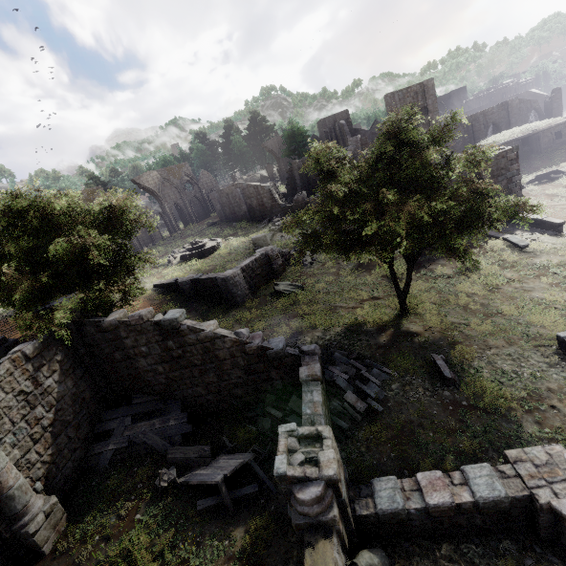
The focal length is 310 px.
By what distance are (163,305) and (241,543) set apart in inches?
691

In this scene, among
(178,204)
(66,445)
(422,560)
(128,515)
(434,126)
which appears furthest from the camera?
(178,204)

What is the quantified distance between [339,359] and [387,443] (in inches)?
160

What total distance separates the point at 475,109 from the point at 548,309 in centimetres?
5959

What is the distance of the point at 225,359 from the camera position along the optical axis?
481 inches

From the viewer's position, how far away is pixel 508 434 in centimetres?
971

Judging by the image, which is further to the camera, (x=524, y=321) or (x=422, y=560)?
(x=524, y=321)

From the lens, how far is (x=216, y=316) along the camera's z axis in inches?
824

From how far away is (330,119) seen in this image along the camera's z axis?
204ft

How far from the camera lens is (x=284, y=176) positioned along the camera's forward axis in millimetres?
65087

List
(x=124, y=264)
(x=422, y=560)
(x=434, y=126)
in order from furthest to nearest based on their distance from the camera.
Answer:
(x=124, y=264) → (x=434, y=126) → (x=422, y=560)

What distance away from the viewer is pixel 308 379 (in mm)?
10738

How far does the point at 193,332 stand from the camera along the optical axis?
38.9ft

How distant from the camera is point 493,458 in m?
9.26

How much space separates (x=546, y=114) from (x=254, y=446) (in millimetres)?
55139

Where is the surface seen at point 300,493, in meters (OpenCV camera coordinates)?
(0.38, 4.62, 6.84)

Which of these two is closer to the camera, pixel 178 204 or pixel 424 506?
pixel 424 506

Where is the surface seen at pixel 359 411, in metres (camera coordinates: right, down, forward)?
(2.82, 4.74, 11.50)

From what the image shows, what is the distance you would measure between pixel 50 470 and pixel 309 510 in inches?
366

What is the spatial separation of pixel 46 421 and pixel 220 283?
12907 millimetres

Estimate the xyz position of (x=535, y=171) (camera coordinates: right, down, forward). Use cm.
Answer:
(2613, -1157, 3214)

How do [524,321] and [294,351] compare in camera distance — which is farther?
[524,321]

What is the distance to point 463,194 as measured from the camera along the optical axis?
38.4ft
